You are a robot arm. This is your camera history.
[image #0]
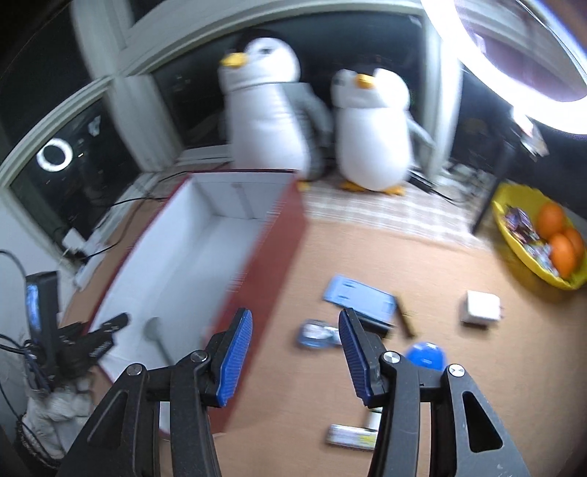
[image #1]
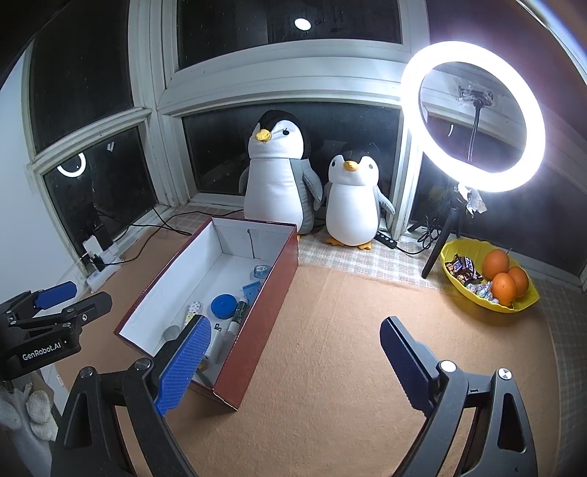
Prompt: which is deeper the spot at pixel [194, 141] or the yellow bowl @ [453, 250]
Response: The spot at pixel [194, 141] is farther.

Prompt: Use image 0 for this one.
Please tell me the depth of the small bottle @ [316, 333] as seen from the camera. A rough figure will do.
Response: About 230 millimeters.

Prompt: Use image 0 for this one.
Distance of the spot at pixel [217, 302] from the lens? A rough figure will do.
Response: Maybe 291 millimeters.

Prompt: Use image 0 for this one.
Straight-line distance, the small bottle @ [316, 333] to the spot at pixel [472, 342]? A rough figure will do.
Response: Somewhere around 195 millimeters.

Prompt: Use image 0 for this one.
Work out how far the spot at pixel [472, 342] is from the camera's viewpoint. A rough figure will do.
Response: Around 194 millimeters.

